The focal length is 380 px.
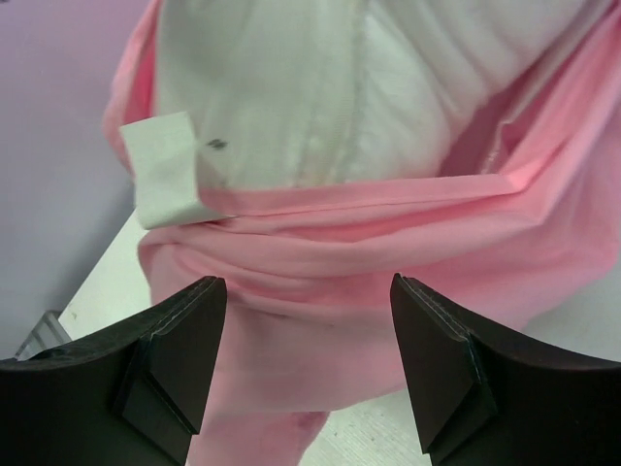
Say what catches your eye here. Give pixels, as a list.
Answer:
- pillow [310, 87]
- white tag [165, 165]
- pink folds [388, 252]

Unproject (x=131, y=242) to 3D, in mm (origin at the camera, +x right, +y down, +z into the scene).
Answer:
(-279, 17, 602)

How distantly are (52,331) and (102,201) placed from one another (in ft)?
0.729

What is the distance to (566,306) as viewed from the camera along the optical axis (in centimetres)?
34.3

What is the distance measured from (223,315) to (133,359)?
73mm

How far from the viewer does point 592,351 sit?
325 mm

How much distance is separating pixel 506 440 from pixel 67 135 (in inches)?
25.27

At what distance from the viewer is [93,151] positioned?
58.7 cm

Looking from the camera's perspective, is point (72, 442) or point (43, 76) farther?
point (43, 76)

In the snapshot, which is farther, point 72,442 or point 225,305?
point 225,305

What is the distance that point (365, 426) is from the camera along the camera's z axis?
38.3 cm

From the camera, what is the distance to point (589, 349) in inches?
12.85

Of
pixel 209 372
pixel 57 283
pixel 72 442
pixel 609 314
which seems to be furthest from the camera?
pixel 57 283

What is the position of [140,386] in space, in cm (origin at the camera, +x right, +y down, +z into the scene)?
(-3.4, 3.2, 7.8)

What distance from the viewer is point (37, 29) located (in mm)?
466

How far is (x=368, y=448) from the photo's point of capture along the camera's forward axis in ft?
1.233

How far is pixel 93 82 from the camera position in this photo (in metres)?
0.539

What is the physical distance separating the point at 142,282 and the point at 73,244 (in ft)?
0.560
